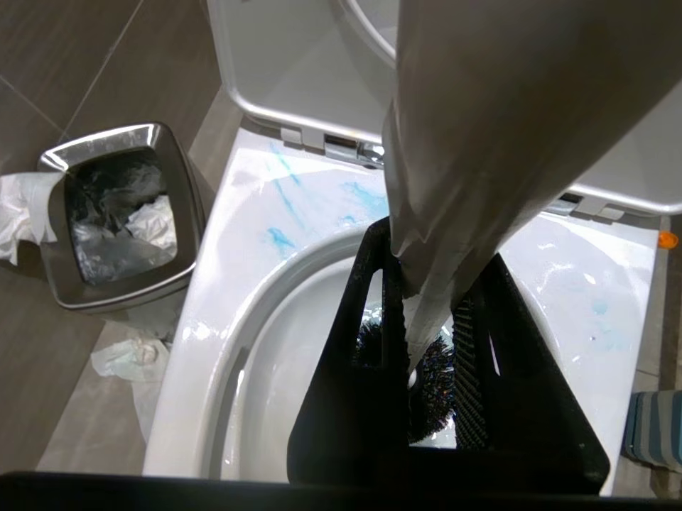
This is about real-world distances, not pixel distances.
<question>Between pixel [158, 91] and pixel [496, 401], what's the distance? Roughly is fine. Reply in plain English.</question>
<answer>Estimated: 83 cm.</answer>
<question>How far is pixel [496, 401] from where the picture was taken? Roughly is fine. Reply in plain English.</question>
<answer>8 cm from the camera.</answer>
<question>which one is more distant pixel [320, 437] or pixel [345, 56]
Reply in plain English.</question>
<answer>The more distant is pixel [345, 56].</answer>
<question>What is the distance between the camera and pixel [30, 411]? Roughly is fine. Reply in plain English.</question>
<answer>Roughly 71 cm from the viewpoint.</answer>
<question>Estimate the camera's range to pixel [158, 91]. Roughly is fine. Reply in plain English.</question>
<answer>Estimated at 78 cm.</answer>
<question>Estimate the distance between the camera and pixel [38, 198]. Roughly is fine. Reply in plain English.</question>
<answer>Its depth is about 53 cm.</answer>
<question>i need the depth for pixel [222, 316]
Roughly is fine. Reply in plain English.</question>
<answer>Around 39 cm.</answer>
